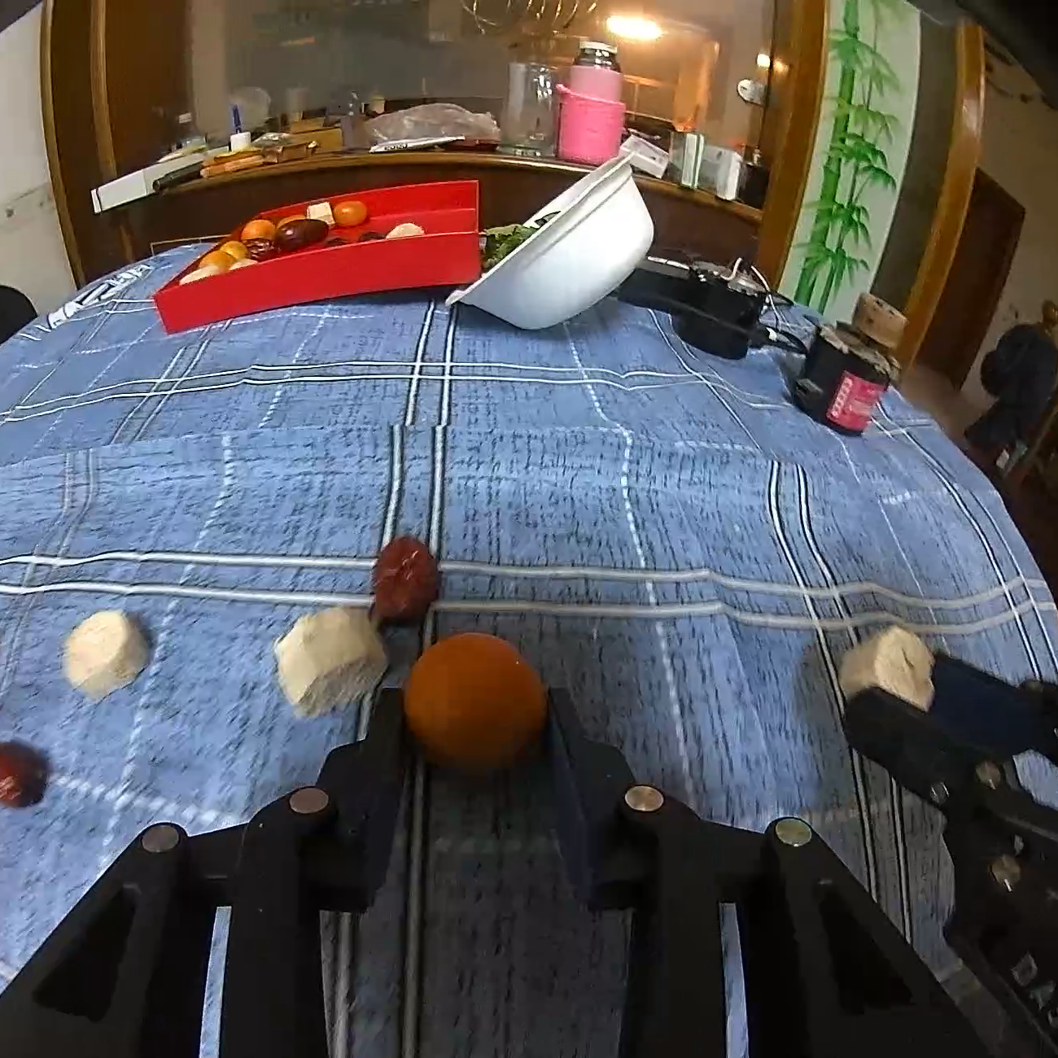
**Question:** Give your best guess for how wide the orange at pixel column 476, row 703 is. Reply in plain English.
**Answer:** About 30mm across.

**Question:** Find the distance between the white bowl at pixel column 584, row 251 and the camera. Reply in plain English.
**Answer:** Approximately 201mm.

**Question:** Which one is less deep in the scene, the small red tray at pixel column 444, row 255 or the orange at pixel column 476, row 703? Reply in plain English.
**Answer:** The orange is in front.

